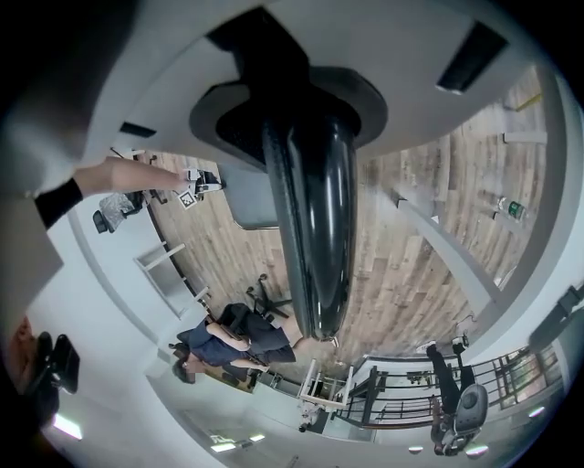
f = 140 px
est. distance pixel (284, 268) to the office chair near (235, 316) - 58.5 centimetres
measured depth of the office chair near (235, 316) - 99.2 centimetres
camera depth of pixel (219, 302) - 231.3 centimetres
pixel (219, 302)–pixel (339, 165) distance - 294.7 centimetres
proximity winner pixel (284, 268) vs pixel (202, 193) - pixel (202, 193)
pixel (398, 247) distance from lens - 73.3 centimetres
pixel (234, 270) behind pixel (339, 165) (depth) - 148.9 centimetres
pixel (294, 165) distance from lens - 6.3 centimetres
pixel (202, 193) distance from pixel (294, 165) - 61.6 centimetres
